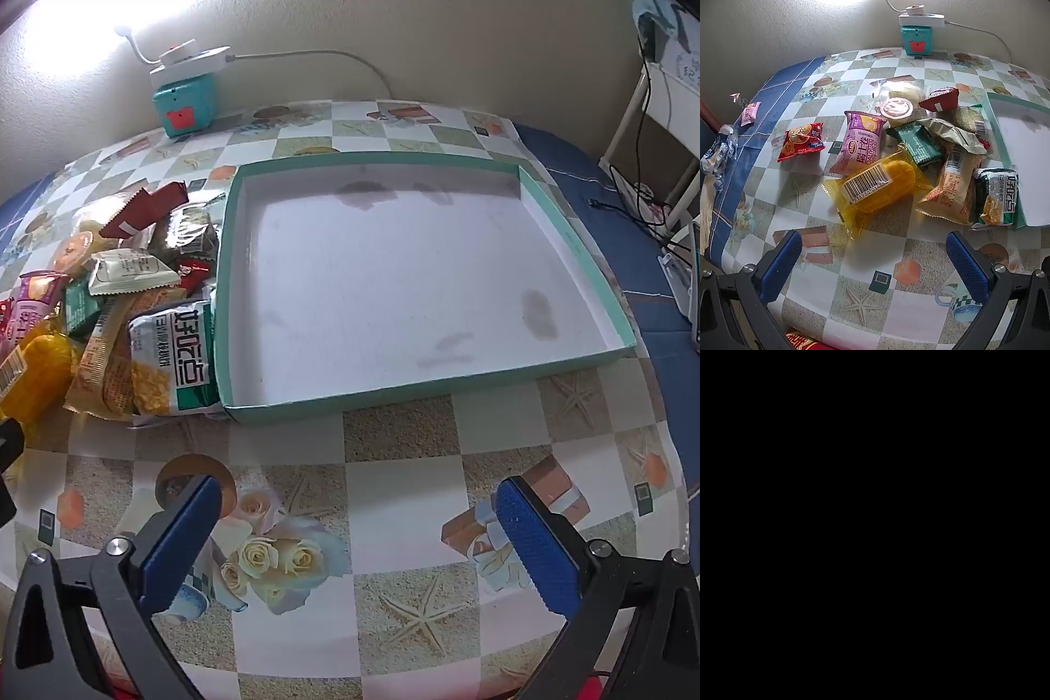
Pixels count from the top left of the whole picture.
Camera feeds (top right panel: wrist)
**Question:** Please identify which of the dark green packet @ [918, 143] and the small pink packet @ [750, 113] is nearest the camera.
A: the dark green packet
B: the small pink packet
**Answer:** A

**Question:** I need to know which of the pink roll packet @ [858, 142] and the orange-beige packet @ [954, 192] is farther from the camera.
A: the orange-beige packet
B: the pink roll packet
**Answer:** B

**Question:** please estimate depth for the barcode @ [876, 184]
A: 9.5 cm
B: 31.5 cm
C: 17.3 cm
**Answer:** C

